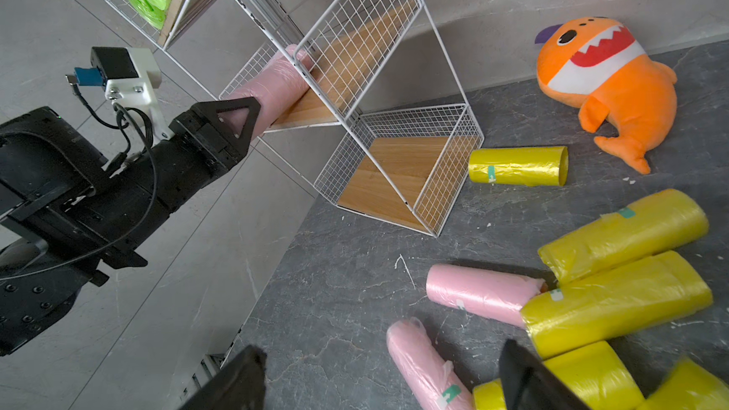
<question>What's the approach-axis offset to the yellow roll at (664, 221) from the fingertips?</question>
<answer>16.8 centimetres</answer>
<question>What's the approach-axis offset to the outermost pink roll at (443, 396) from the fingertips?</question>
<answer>11.4 centimetres</answer>
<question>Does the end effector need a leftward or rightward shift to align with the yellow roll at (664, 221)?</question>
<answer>right</answer>
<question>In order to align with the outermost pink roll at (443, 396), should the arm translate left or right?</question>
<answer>right</answer>
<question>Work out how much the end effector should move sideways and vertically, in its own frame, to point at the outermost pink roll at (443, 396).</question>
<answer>right by 5.6 centimetres, down by 21.7 centimetres</answer>
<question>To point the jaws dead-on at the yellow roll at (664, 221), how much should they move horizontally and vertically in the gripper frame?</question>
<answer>right by 25.9 centimetres, down by 5.0 centimetres</answer>
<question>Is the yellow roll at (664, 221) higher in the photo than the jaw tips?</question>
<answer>yes</answer>
